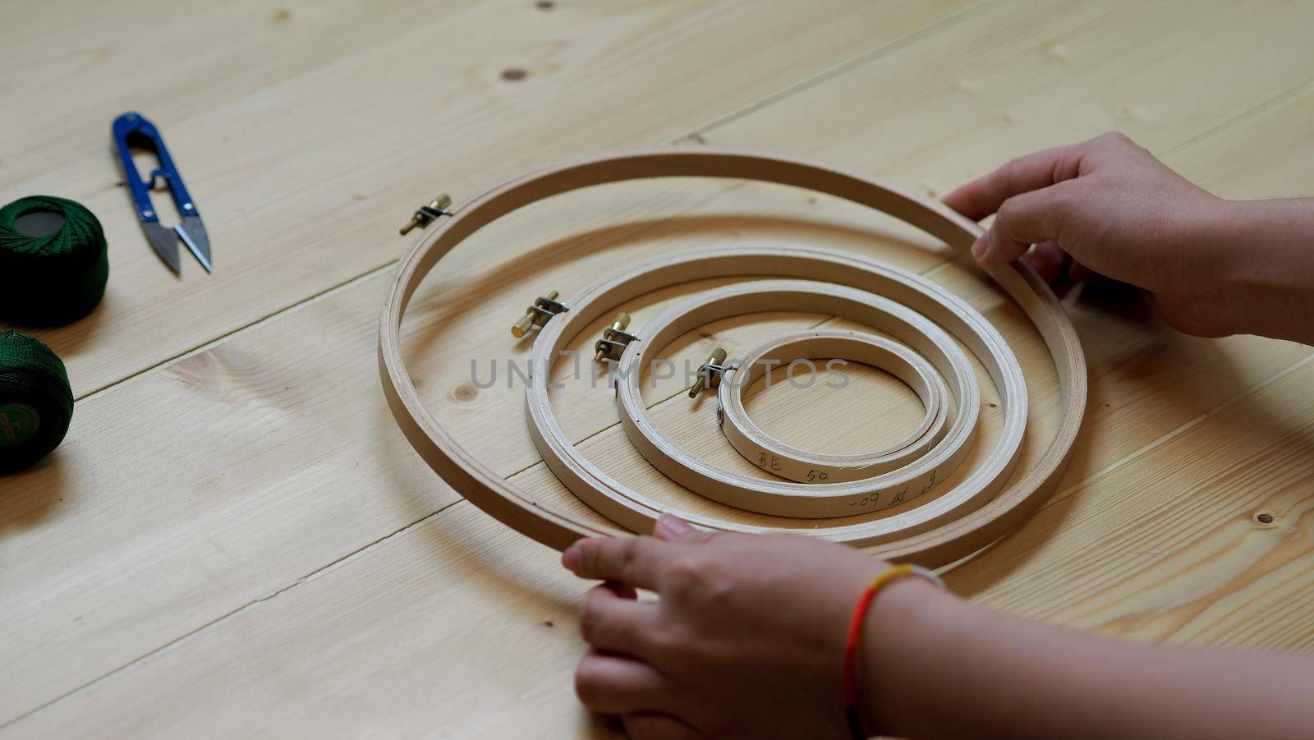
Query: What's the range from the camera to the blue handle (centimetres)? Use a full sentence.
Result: Along the camera's viewing axis, the blue handle is 67.6 cm out.
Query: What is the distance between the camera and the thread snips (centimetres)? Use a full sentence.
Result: Looking through the camera, the thread snips is about 66.7 cm away.
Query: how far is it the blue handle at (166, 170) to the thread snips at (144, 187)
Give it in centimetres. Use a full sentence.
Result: The actual distance between the blue handle at (166, 170) and the thread snips at (144, 187) is close to 1.3 cm.
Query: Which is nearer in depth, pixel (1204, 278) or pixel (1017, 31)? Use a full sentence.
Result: Of pixel (1204, 278) and pixel (1017, 31), nearest the camera position is pixel (1204, 278).
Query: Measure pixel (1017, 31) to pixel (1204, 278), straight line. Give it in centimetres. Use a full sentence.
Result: The actual distance between pixel (1017, 31) and pixel (1204, 278) is close to 21.6 cm.
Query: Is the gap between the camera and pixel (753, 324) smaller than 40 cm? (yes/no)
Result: No
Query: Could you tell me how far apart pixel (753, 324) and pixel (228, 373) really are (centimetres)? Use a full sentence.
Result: The estimated distance from pixel (228, 373) to pixel (753, 324) is 18.8 cm.
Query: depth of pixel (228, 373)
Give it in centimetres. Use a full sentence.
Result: The camera sees pixel (228, 373) at a depth of 60.9 cm.
